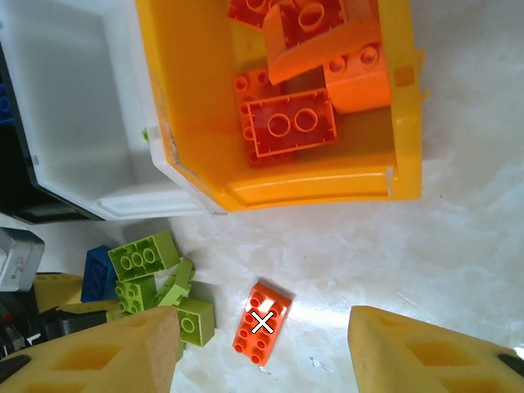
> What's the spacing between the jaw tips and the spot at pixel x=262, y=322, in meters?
around 0.170m
